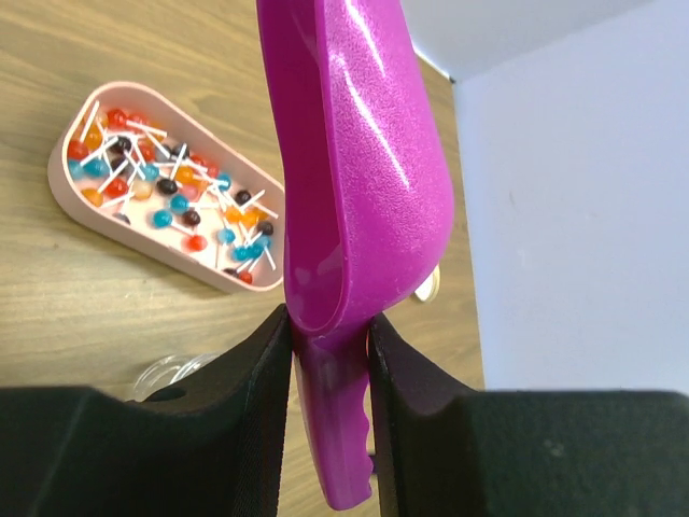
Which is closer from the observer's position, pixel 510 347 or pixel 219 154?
pixel 219 154

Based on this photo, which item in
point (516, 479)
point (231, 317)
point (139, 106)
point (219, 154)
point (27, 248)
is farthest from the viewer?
point (231, 317)

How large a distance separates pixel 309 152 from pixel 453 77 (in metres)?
0.841

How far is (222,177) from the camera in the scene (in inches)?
14.50

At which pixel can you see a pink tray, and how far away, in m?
[129, 239], 0.290 m

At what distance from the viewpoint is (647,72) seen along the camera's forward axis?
651 millimetres

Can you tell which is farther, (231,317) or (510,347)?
(510,347)

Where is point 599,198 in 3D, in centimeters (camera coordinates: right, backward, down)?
(41.2, -68.3, -10.6)

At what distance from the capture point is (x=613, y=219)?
0.668 m

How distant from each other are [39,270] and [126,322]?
6.5 cm

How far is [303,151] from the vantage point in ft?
0.334

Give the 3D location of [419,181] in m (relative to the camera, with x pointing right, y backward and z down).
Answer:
(0.017, -0.102, -0.020)

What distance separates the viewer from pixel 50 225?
276mm

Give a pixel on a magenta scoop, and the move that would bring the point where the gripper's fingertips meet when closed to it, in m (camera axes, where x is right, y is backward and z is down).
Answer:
(355, 162), offset (0.008, 0.055, -0.041)

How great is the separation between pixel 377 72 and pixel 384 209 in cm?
3.0

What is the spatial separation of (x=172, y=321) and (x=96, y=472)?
315mm

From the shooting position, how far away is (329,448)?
0.486 feet

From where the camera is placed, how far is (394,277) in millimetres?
109

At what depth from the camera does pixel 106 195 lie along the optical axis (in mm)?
295
